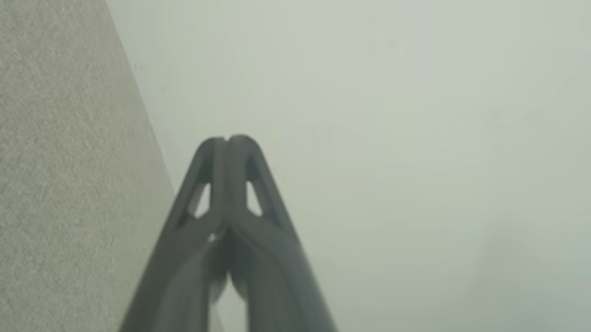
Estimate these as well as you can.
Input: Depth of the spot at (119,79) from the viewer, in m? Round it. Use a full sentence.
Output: Measured from the camera, the spot at (119,79) is 0.37 metres away.
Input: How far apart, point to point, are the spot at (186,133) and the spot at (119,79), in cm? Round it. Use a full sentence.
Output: The distance from the spot at (186,133) to the spot at (119,79) is 38 centimetres.
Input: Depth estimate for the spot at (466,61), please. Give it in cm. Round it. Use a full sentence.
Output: In camera coordinates, the spot at (466,61) has a depth of 69 centimetres.
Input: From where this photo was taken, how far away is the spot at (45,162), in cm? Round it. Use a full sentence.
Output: In camera coordinates, the spot at (45,162) has a depth of 26 centimetres.
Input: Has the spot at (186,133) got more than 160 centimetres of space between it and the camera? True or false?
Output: false
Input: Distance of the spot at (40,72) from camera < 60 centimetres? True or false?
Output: true
